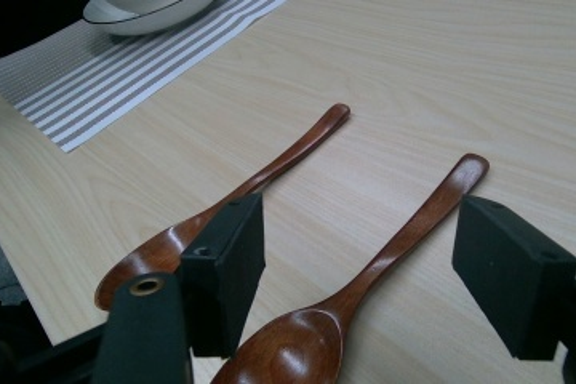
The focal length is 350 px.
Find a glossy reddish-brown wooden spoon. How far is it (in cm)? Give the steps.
Location: (156, 256)
Endpoints: (96, 302), (341, 124)
Size in pixels = sqrt((341 - 96)^2 + (302 - 124)^2) = 303 px
True size: about 17.3 cm
Depth = focal length * true size / size in pixels = 350 * 17.3 / 303 = 20.0 cm
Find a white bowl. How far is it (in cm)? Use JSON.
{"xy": [125, 23], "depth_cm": 37.7}
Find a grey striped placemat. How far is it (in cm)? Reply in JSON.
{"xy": [76, 80], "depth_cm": 37.9}
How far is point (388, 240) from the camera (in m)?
0.177
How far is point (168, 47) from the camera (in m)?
0.383
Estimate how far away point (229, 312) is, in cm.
7.1
